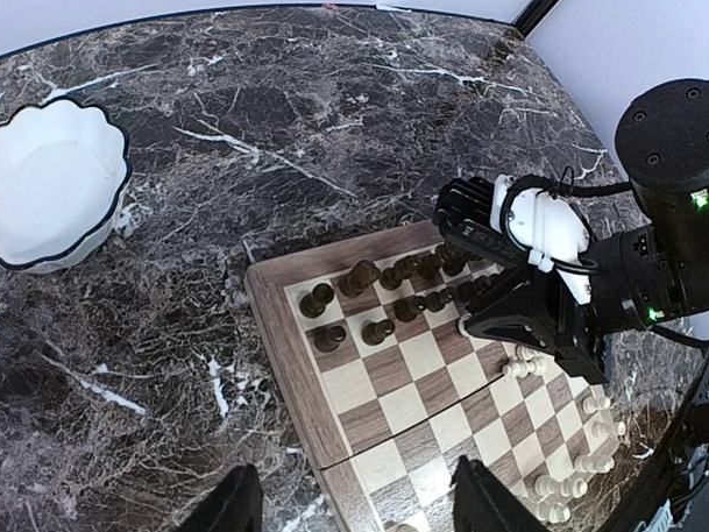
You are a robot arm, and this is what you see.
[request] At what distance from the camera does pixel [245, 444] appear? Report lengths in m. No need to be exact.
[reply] Pixel [245, 444] sits about 0.24 m away.
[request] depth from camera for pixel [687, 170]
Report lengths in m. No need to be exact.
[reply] About 0.10 m.
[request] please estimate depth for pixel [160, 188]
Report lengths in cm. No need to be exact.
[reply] About 28 cm from the camera.
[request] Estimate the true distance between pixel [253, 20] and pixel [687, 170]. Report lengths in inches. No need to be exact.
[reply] Straight line: 17 in.
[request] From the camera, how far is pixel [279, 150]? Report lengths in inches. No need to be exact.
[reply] Depth: 13 in.
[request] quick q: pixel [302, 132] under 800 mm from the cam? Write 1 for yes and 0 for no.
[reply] 1
